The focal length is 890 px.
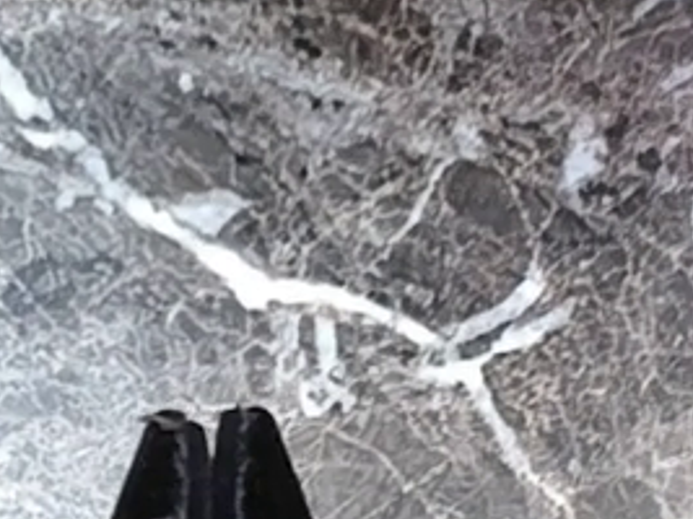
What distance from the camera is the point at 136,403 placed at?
170mm

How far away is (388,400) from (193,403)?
0.127 feet

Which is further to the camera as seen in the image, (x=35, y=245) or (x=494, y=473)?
(x=494, y=473)

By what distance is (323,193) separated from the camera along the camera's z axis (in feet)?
0.550

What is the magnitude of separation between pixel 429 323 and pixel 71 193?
74mm

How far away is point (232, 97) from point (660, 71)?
0.088 meters

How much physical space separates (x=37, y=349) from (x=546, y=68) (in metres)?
0.113

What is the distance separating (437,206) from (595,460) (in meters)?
0.068

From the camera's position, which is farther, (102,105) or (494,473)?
(494,473)

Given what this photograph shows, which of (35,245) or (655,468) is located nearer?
(35,245)

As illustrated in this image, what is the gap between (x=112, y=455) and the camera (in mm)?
171

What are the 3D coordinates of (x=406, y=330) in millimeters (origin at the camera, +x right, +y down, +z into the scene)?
(12, 14, 175)

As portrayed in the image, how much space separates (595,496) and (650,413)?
0.022 metres

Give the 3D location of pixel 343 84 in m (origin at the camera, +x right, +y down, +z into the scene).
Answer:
(0.000, -0.033, 0.164)

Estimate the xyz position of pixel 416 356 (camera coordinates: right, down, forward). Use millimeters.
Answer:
(14, 19, 177)

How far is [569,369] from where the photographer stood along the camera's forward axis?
0.183 meters

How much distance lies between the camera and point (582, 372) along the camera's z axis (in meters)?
0.184

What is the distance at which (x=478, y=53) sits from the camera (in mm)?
167

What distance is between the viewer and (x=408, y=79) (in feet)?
0.545

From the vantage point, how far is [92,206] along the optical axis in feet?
0.529

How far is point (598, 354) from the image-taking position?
0.184 metres
